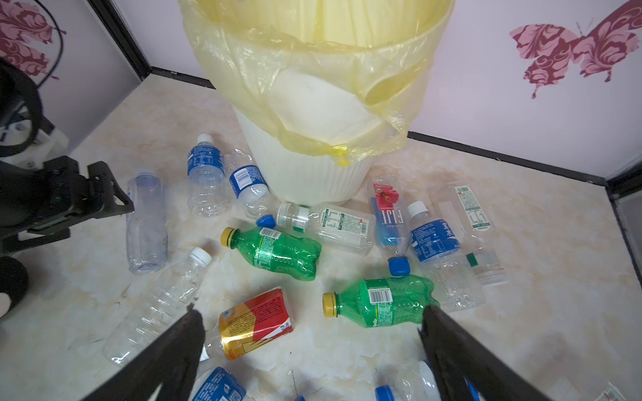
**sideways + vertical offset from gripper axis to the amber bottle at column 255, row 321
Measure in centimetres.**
7.1 centimetres to the left, then 18.8 centimetres down

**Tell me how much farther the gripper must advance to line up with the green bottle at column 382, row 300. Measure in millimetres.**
~147 millimetres

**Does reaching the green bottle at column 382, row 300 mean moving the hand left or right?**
right

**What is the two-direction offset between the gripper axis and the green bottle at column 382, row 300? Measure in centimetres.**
9.8 centimetres to the right, then 17.4 centimetres down

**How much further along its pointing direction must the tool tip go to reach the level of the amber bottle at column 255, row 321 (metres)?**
~0.130 metres

